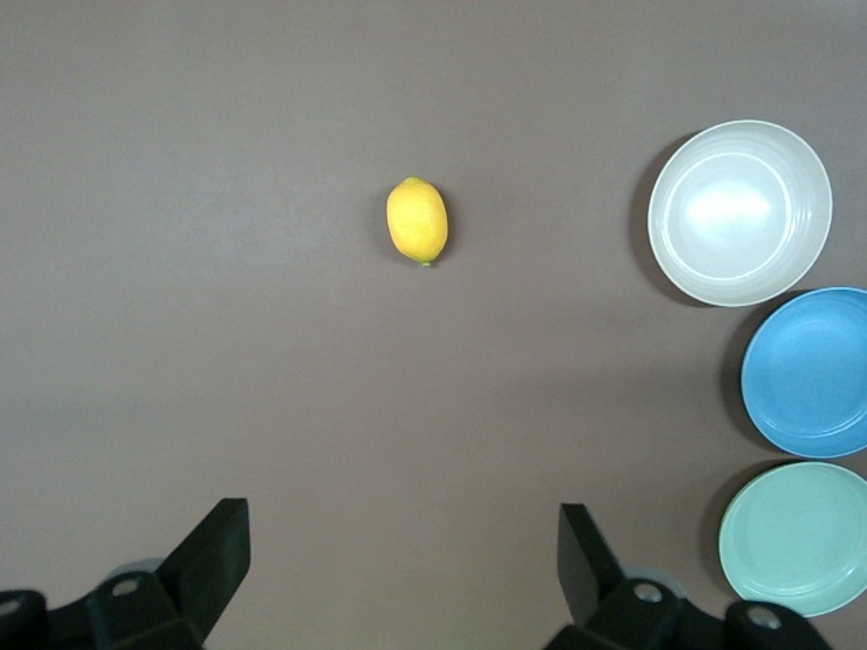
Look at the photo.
Can u tell how long the lemon is
In centimetres, please.
9 centimetres.
what depth is the lemon at
In centimetres, please.
53 centimetres.
Let's figure out how wide the lemon is. In centimetres, please.
6 centimetres.
